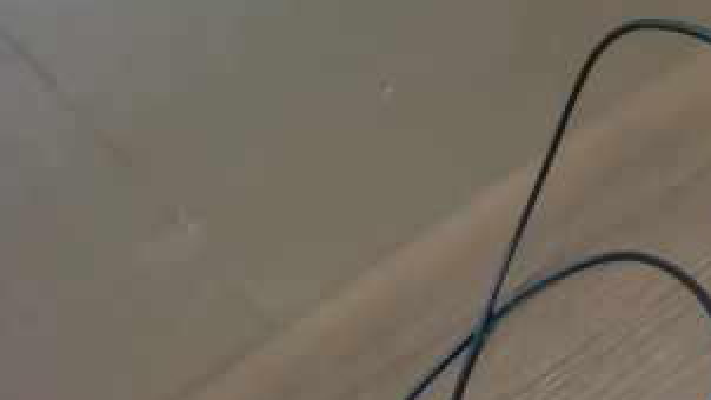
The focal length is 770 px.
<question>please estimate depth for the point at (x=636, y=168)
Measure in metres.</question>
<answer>I'd estimate 0.509 m.</answer>
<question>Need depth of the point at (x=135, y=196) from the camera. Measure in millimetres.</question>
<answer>Depth: 639 mm.</answer>
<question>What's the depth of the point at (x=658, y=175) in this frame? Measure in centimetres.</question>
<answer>Approximately 48.2 cm.</answer>
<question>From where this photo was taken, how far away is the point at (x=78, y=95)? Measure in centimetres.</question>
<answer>Somewhere near 61.2 cm.</answer>
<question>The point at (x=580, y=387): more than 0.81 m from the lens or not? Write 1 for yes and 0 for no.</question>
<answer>0</answer>
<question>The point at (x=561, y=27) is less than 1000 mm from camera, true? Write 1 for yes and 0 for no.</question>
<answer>1</answer>
